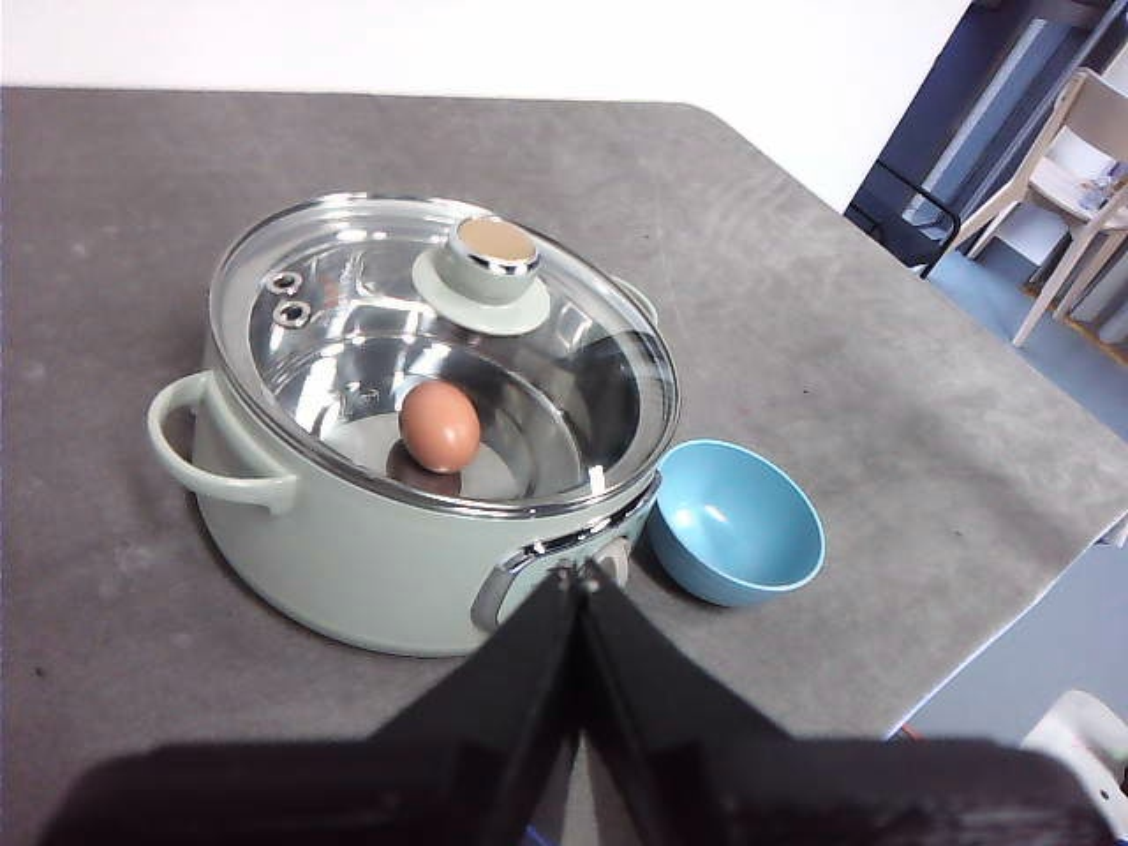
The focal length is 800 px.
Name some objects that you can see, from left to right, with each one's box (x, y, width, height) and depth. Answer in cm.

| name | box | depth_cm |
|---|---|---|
| glass pot lid | [210, 194, 469, 322] | 44.0 |
| brown egg | [398, 381, 83, 91] | 43.2 |
| blue bowl | [647, 439, 178, 167] | 55.0 |

